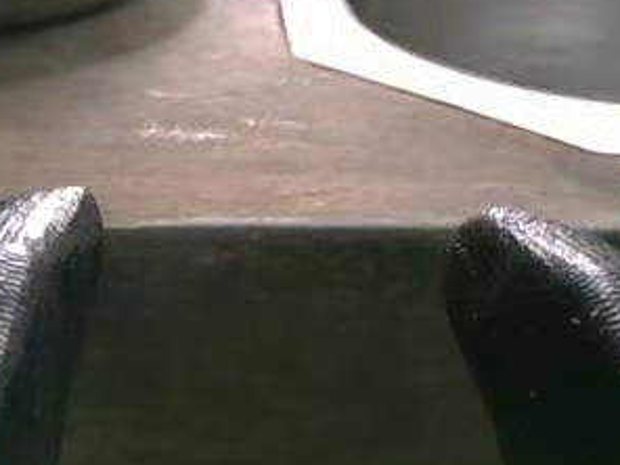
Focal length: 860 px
**Question:** Please give distance of point <223, 254> from point <388, 126>.
A) 240mm B) 39mm C) 71mm D) 131mm
**Answer:** C

**Question:** which of point <244, 109> and point <149, 7> does the camera see from farther away
A) point <244, 109> B) point <149, 7>
**Answer:** B

**Question:** Taking point <388, 126> as the closer one, how much farther is point <606, 7>?
A) 454mm B) 132mm C) 199mm D) 301mm
**Answer:** A

**Question:** Checking: how far is point <223, 254> from my camera right now?
A) 187mm B) 87mm C) 401mm
**Answer:** A

**Question:** Straight-line distance, point <447, 112> to point <539, 382>?
A) 169mm B) 88mm C) 46mm
**Answer:** A

